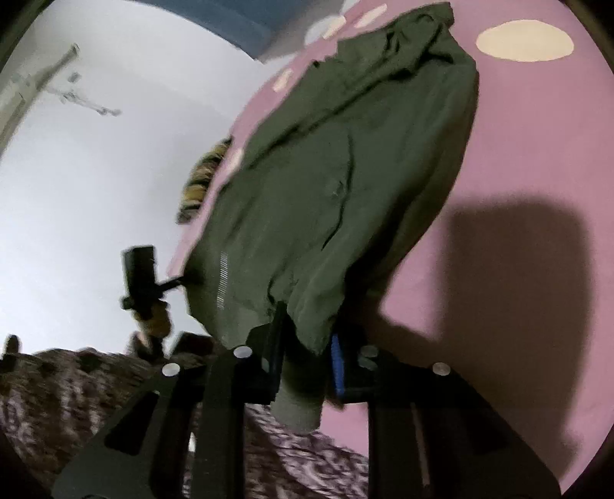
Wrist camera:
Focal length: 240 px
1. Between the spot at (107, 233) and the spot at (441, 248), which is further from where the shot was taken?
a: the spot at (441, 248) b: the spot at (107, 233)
b
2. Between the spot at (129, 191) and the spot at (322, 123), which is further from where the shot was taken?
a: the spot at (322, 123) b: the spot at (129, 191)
b
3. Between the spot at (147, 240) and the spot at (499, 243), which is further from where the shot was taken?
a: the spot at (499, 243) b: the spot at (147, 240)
b
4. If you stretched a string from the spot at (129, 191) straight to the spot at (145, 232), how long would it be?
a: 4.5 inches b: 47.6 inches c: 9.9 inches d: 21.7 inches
c
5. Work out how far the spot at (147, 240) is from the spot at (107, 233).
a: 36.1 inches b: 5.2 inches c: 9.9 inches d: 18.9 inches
c
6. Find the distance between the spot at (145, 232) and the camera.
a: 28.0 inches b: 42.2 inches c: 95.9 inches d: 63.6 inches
b
